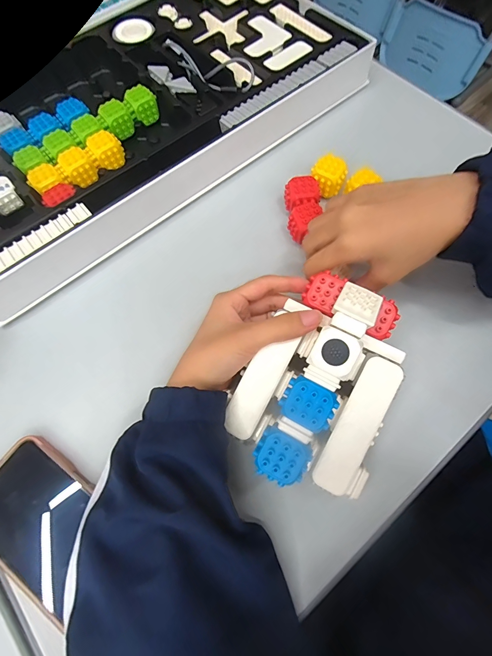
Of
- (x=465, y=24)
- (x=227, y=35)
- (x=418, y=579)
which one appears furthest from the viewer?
(x=465, y=24)

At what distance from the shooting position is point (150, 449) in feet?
0.768

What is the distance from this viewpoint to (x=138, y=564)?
8.23 inches

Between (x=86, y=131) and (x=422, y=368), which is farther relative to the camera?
(x=86, y=131)

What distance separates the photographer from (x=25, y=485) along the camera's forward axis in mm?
288

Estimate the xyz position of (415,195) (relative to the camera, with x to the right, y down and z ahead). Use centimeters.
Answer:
(12.8, -10.0, 24.8)

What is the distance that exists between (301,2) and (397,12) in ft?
3.943

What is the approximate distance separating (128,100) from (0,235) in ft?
0.730

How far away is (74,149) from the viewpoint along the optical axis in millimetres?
371

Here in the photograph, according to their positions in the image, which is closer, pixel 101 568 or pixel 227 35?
pixel 101 568

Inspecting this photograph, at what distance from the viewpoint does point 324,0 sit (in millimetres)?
1391

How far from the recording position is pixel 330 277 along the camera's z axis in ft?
0.884

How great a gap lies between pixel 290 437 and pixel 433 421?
6.28 inches

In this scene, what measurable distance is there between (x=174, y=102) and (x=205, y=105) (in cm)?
3.7

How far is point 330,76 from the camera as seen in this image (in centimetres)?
40.7

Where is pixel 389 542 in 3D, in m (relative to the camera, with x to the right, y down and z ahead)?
(0.115, 0.172, 0.265)

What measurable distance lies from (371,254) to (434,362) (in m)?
0.134

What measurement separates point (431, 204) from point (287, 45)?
1.118ft

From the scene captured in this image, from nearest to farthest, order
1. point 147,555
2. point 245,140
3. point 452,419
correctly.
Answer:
1. point 147,555
2. point 452,419
3. point 245,140

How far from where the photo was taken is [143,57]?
41.7 centimetres

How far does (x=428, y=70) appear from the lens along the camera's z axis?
1.254 meters

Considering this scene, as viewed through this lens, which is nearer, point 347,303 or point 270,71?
point 347,303

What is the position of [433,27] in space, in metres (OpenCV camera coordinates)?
(0.665, -1.065, 1.169)
